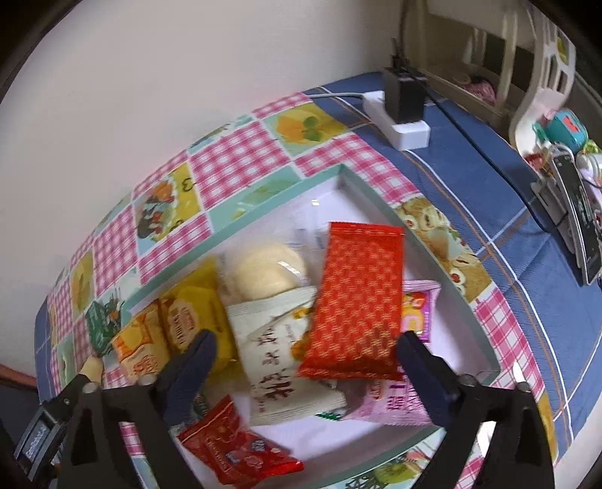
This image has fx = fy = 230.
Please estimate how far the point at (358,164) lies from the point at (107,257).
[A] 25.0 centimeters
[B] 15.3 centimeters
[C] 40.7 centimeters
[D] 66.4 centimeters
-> [C] 40.7 centimeters
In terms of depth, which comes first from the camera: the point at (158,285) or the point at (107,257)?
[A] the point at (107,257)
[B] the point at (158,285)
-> [B] the point at (158,285)
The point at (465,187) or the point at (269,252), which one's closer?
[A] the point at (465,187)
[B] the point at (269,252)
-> [B] the point at (269,252)
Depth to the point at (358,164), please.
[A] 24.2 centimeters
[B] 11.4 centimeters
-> [A] 24.2 centimeters
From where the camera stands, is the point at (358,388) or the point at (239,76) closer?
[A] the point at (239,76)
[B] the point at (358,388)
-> [B] the point at (358,388)
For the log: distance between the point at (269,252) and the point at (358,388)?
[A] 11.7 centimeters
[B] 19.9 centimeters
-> [A] 11.7 centimeters
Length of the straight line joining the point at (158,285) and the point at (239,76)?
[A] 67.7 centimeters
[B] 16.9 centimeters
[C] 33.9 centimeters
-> [C] 33.9 centimeters
